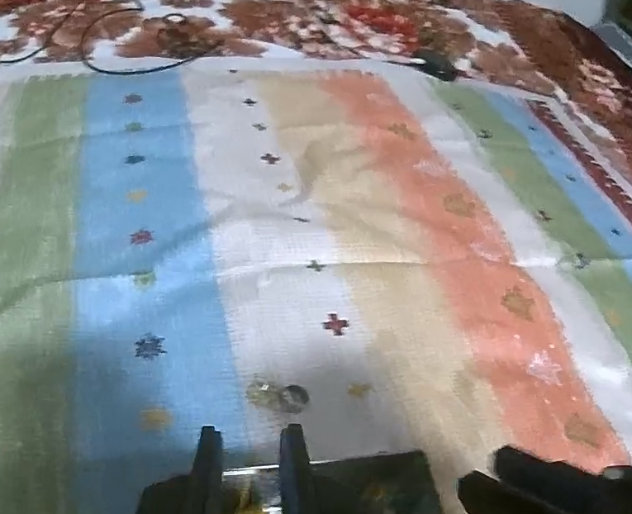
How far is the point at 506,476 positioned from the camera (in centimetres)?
16.5

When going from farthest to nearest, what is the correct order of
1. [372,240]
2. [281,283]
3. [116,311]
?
[372,240]
[281,283]
[116,311]

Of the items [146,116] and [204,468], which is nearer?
[204,468]

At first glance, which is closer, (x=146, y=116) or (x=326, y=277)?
(x=326, y=277)

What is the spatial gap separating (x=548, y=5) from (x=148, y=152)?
3.592 ft

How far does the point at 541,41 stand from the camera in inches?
37.90

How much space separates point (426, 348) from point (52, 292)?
0.958 feet

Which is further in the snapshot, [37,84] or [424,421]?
[37,84]

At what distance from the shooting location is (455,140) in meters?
0.644

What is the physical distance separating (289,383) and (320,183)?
23.0 cm

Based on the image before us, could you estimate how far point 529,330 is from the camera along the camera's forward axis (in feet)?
1.409

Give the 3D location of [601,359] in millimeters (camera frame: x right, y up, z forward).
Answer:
(278, -88, 426)

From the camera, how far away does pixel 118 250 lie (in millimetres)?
391

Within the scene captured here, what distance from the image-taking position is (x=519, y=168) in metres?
0.643

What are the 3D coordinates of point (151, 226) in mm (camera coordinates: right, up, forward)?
(-139, 28, 417)

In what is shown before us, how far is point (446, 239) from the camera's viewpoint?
19.12 inches

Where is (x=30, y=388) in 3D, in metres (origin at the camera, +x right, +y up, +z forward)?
(-0.185, -0.083, 0.286)

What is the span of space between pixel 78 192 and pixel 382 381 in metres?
0.315

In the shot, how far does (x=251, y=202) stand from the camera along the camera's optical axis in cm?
46.1

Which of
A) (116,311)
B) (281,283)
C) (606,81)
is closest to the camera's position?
(116,311)

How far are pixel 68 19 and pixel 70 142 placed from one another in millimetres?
357

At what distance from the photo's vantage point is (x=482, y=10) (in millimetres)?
965

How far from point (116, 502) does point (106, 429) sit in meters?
0.050
